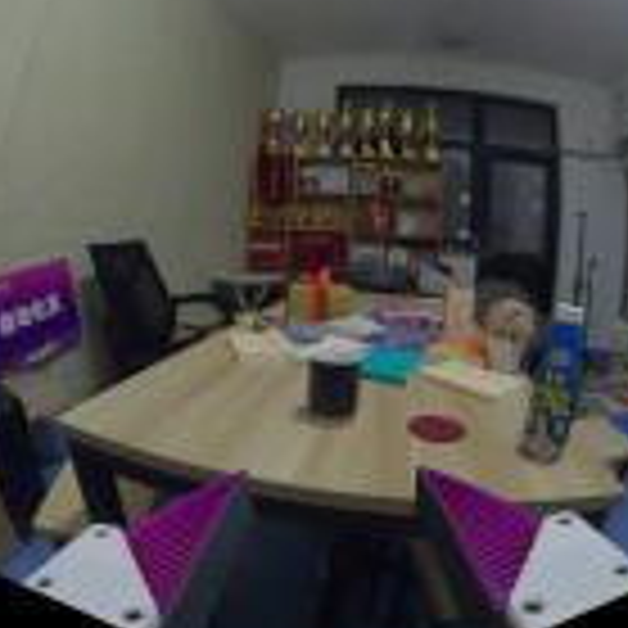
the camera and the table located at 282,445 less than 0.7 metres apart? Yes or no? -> Yes
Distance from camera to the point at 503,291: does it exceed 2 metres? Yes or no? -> Yes
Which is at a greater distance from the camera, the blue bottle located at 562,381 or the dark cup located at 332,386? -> dark cup
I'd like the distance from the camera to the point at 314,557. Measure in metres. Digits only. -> 1.15
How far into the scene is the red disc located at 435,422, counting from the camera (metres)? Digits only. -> 0.59
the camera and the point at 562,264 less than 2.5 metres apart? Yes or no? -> No
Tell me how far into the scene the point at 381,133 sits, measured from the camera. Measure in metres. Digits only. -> 3.36
